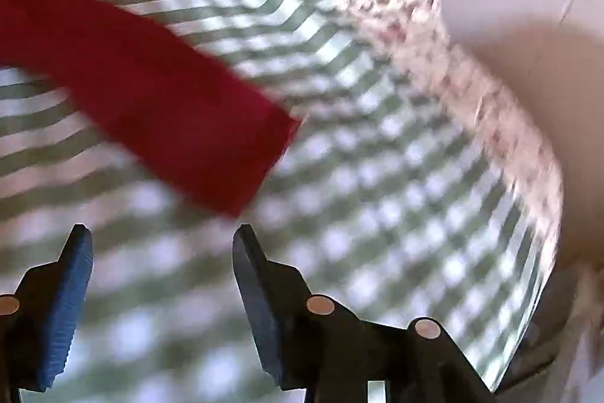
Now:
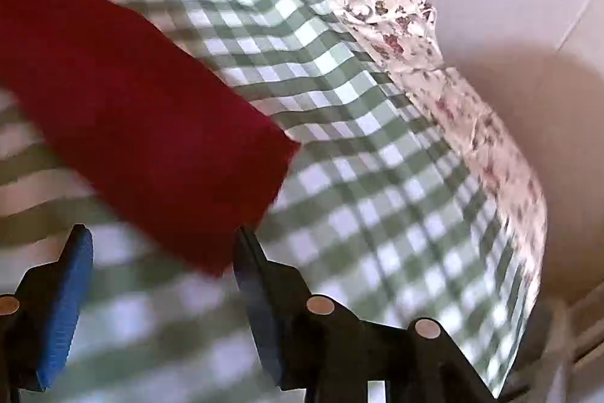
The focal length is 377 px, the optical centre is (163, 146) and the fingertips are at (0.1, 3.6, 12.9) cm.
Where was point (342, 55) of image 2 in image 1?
[341, 44]
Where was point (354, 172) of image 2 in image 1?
[354, 141]
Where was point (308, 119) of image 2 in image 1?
[311, 99]
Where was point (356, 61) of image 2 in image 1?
[354, 48]
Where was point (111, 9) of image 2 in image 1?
[135, 20]
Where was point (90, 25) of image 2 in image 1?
[119, 35]
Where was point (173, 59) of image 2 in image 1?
[190, 60]
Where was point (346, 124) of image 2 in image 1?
[346, 102]
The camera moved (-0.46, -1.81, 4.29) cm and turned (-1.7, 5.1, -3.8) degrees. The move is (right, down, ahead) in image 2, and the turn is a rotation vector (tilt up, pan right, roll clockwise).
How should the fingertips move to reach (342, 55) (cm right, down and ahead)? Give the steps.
Same point in image 1: (341, 44)
Lens distortion: too large to triangulate
Estimated depth ≈ 27.8 cm
Right of the camera ≈ 14.7 cm
Down from the camera ≈ -7.4 cm
From the fingertips = (right, down, depth) - fingertips = (14.7, -7.4, 27.8) - (0.1, 3.6, 12.9) = (14.6, -11.0, 14.9) cm
Between the fingers? no
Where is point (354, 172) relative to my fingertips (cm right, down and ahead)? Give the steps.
Same point in image 1: (354, 141)
Lens distortion: significant, but it mostly cancels in the depth
Corrected for the turn = (354, 141) rotated by (1.7, -5.1, 3.8) degrees = (314, 141)
Shift in x = 314 - 354 = -40 px
Pixels from centre = 314 - 163 = 151 px
Depth = (focal length · move right - pixels from centre · move ahead) / shift = (377 · (-0.46) - 151 · 4.29) / (-40) = (-173.42 - 647.79) / (-40) = -821.21 / (-40) = 20.5 cm
Right of the camera ≈ 11.5 cm
Down from the camera ≈ 1.6 cm
From the fingertips = (right, down, depth) - fingertips = (11.5, 1.6, 20.5) - (0.1, 3.6, 12.9) = (11.4, -2.0, 7.6) cm
Between the fingers? no
